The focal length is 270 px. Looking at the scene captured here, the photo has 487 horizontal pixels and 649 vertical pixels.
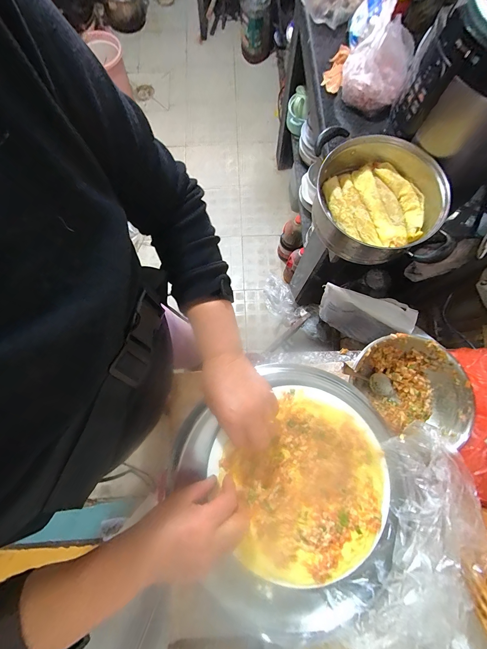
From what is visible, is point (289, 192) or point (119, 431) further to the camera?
point (289, 192)

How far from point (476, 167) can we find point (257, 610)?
2.903 feet

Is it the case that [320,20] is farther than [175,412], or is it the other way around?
[320,20]

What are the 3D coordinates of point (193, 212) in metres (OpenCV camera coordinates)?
(-0.059, -0.131, 0.315)

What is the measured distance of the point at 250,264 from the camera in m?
1.404

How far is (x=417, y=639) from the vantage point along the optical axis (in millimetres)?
290

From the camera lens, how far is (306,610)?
1.047 feet

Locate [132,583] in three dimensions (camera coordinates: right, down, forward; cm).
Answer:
(-10.7, 24.8, 25.8)

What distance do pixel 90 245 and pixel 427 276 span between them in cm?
91.9

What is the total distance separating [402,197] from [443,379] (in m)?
0.385

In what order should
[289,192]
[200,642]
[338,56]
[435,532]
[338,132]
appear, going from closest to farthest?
1. [435,532]
2. [200,642]
3. [338,132]
4. [338,56]
5. [289,192]

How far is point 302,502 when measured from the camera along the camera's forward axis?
1.174ft

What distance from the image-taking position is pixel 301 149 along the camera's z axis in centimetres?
106.2

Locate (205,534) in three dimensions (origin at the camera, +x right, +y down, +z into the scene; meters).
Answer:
(-0.040, 0.217, 0.279)

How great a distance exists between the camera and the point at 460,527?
310mm

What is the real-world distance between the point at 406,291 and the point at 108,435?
3.162 ft

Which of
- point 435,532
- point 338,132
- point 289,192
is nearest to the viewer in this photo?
point 435,532

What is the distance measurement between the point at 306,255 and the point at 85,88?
1.001 metres

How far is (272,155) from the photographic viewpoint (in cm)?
143.9

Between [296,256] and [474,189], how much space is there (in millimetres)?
599

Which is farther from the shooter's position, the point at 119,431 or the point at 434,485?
the point at 434,485

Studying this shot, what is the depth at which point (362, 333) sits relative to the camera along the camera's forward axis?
908 millimetres

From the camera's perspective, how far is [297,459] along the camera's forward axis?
370 millimetres
